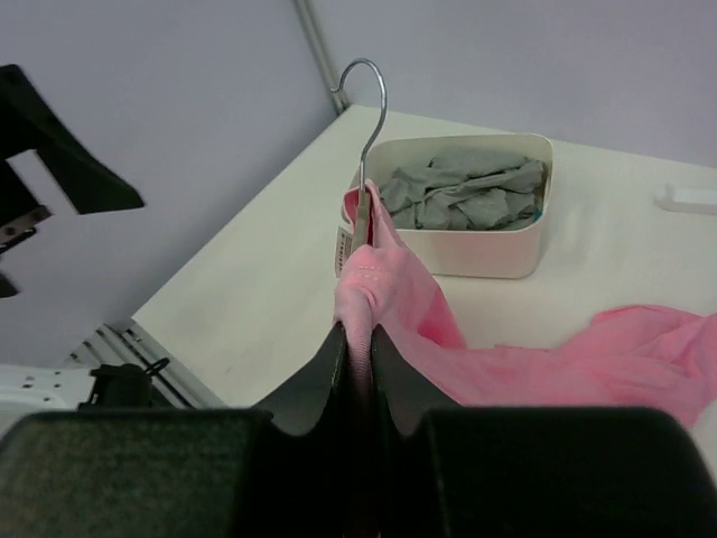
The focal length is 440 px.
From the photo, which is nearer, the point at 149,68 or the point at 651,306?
the point at 651,306

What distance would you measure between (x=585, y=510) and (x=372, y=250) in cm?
13.3

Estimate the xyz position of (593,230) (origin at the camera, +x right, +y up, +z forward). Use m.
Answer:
(0.343, 0.065, 0.650)

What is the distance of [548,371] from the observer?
1.723 ft

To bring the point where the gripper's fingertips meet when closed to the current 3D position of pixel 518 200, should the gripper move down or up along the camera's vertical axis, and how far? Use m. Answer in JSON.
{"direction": "up", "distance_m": 0.126}

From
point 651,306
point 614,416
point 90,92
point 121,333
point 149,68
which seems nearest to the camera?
point 614,416

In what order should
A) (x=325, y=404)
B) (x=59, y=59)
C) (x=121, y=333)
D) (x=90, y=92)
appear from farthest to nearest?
(x=121, y=333), (x=90, y=92), (x=59, y=59), (x=325, y=404)

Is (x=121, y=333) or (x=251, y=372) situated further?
(x=121, y=333)

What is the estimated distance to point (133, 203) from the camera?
0.285m

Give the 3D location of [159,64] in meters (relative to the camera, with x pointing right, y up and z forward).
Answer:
(-0.351, 0.361, 0.750)

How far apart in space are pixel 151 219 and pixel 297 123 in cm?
39.7

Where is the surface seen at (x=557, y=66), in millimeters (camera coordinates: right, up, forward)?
(308, 329, 690)

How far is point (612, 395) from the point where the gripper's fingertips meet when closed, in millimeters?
439

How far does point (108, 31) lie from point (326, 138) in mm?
470

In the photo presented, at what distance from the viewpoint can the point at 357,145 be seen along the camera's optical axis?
3.174 ft

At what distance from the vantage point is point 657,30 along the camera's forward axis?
1.873ft

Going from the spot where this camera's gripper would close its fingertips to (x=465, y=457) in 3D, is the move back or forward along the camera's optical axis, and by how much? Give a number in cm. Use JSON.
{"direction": "back", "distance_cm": 11.6}

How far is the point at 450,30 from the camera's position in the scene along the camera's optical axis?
2.491 feet

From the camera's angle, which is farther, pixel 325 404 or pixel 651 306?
pixel 651 306

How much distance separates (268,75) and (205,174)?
0.248 m

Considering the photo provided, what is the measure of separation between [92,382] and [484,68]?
782mm

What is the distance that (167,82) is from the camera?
2.527 feet

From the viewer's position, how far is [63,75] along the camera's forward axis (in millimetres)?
653

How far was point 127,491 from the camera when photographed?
3.1cm

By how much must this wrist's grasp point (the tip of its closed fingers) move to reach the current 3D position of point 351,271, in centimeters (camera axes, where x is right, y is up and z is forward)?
(-0.2, 2.0, 0.2)

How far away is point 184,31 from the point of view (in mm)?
761

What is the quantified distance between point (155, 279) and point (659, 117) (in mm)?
933
